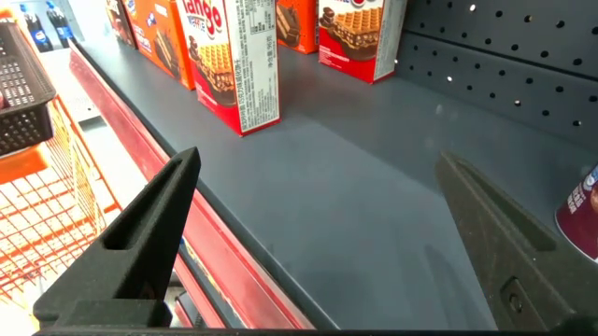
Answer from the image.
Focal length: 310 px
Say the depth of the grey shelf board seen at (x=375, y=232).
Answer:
20.5 centimetres
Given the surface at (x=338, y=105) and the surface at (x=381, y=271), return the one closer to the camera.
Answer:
The surface at (x=381, y=271)
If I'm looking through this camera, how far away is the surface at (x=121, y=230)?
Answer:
8.2 centimetres
